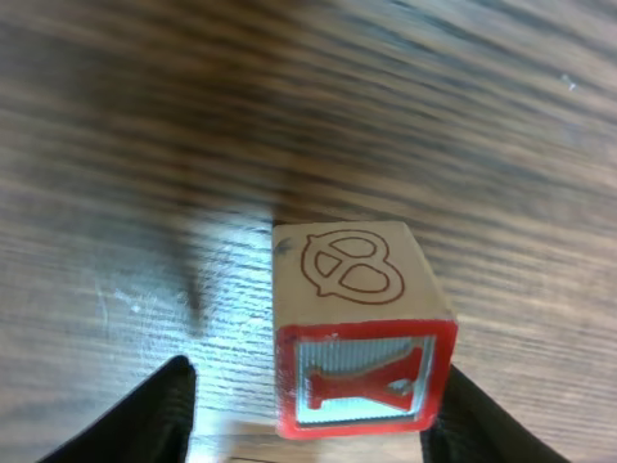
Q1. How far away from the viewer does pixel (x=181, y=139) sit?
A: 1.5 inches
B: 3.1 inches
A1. B

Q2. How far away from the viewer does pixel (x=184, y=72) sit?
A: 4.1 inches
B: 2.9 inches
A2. B

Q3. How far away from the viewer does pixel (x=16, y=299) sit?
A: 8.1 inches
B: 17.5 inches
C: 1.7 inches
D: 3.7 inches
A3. D

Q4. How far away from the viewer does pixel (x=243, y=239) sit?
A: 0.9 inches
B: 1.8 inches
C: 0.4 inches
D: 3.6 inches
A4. D

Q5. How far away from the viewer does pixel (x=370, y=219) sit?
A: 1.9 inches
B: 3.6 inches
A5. B

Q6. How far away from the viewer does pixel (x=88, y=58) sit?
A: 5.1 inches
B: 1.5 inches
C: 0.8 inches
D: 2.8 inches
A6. D

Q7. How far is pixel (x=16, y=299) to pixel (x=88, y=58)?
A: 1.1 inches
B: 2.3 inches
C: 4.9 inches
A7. B

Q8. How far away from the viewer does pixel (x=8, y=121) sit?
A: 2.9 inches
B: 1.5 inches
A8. A

